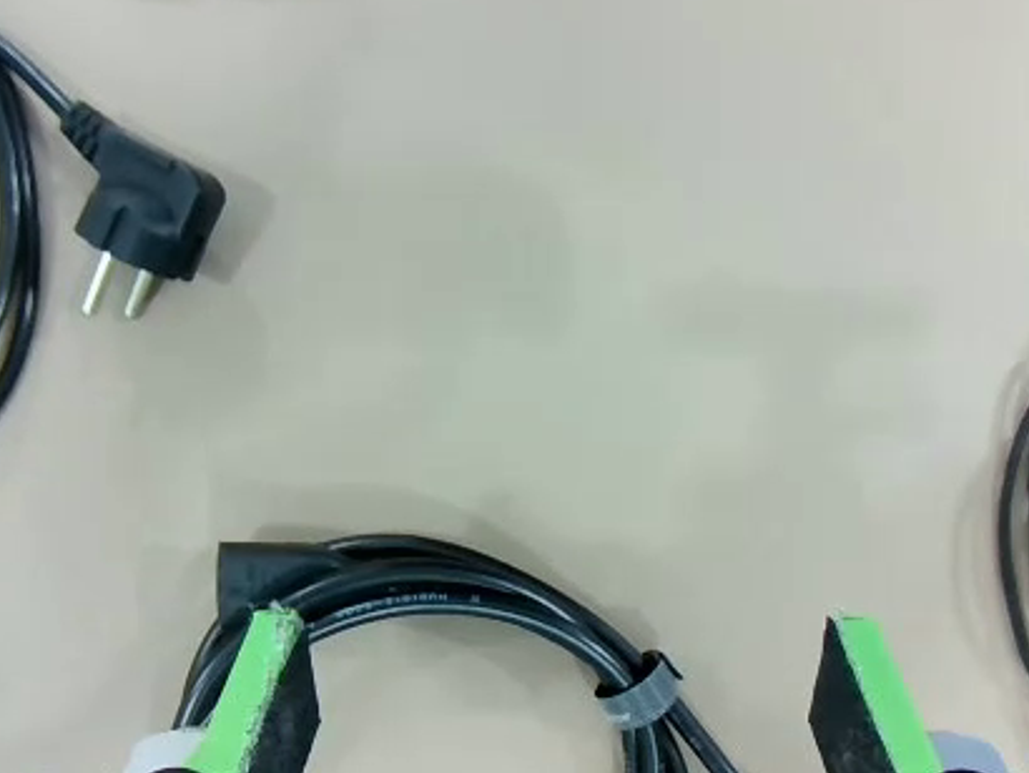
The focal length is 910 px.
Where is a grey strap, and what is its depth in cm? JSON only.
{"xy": [646, 701], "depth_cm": 23.5}
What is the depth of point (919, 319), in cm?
28.6
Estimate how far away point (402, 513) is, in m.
0.251
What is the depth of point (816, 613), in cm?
26.9
